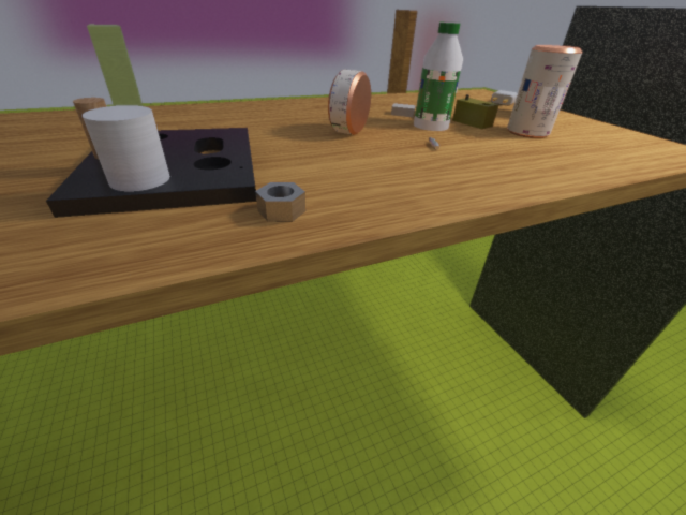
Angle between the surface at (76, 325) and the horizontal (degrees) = 90°
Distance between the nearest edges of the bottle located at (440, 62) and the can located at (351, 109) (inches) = 3.3 inches
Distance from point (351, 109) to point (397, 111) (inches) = 7.3 inches
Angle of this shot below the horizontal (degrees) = 36°
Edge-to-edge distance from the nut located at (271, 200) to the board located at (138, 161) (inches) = 0.5 inches
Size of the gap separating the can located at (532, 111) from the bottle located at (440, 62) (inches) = 3.8 inches
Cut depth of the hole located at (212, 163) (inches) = 0.4 inches
